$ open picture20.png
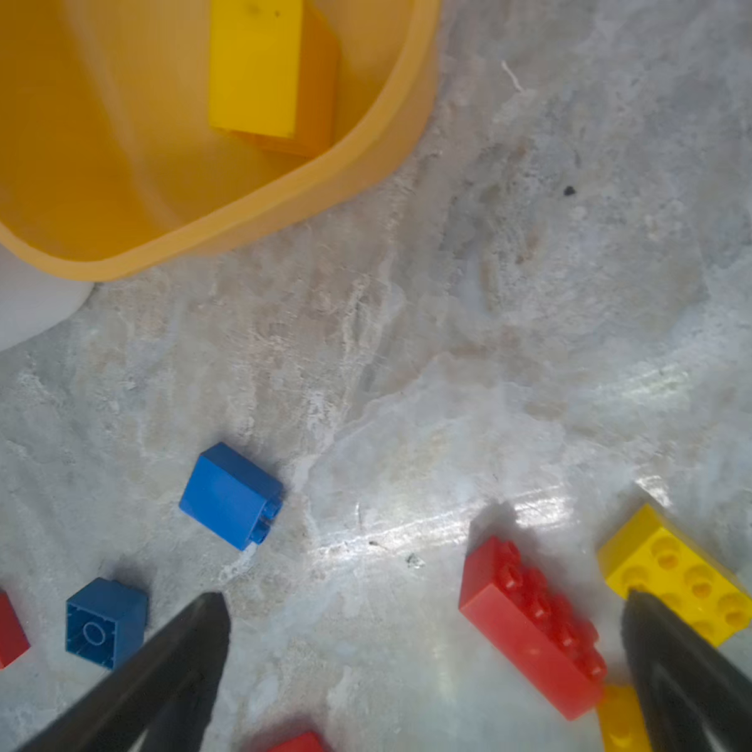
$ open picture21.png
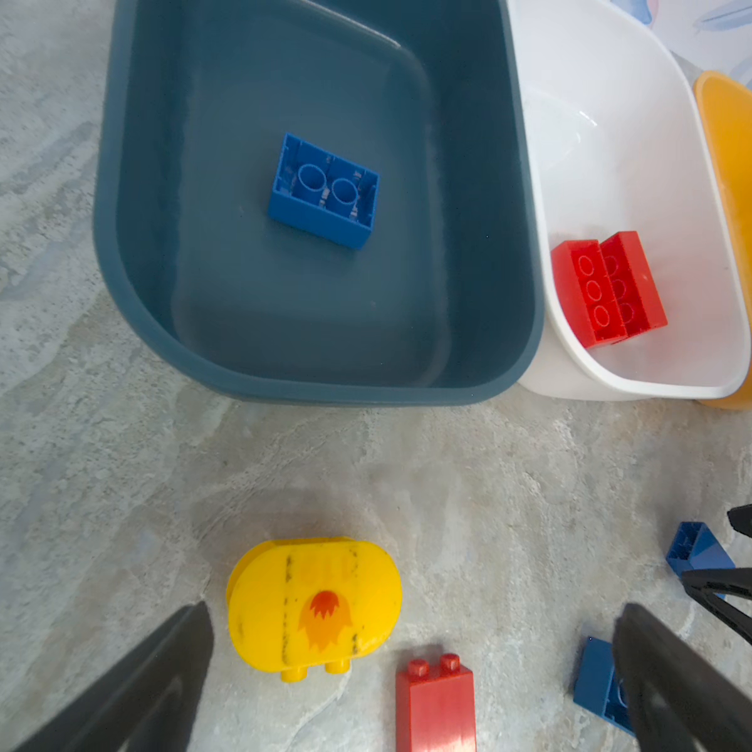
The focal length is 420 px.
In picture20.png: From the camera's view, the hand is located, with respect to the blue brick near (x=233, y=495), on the right.
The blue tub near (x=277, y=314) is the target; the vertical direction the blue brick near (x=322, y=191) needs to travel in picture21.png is down.
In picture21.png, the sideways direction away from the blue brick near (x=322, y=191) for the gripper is right.
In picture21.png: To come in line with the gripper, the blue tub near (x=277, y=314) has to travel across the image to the right.
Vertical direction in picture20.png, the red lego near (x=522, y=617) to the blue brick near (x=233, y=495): up.
